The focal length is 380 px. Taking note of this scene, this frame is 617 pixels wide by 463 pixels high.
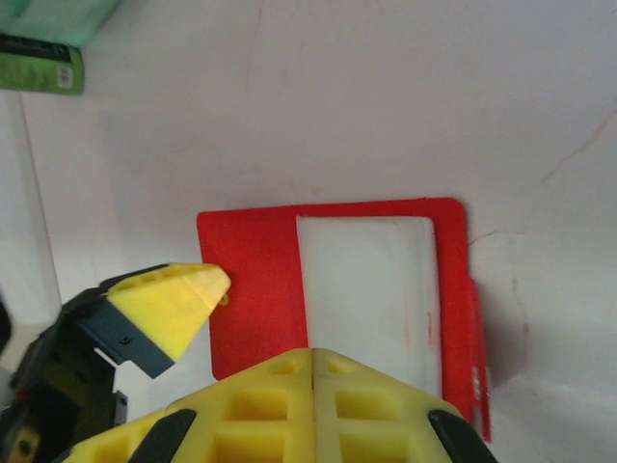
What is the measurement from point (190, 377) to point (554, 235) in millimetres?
296

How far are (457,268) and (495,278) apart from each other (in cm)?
1.3

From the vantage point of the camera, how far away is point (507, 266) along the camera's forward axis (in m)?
0.131

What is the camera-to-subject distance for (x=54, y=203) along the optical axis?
53.8 cm

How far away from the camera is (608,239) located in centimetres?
11.0

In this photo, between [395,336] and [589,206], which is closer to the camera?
[589,206]

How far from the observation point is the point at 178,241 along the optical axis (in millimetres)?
295

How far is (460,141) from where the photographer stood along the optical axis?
0.135 meters

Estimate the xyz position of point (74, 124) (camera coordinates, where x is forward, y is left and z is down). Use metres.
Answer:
(0.424, 0.262, -0.120)

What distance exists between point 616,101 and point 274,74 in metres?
0.144

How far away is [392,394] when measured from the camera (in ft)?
0.229

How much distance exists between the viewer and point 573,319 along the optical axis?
0.120m

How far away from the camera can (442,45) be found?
13.5 centimetres

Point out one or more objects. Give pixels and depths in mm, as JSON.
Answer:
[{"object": "card holder", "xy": [251, 270], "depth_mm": 230}]

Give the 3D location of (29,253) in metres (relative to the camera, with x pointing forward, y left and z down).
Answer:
(0.610, 0.451, 0.035)

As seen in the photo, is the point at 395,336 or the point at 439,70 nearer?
the point at 439,70

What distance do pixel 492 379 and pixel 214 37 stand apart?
0.228m

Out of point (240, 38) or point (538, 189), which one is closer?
point (538, 189)
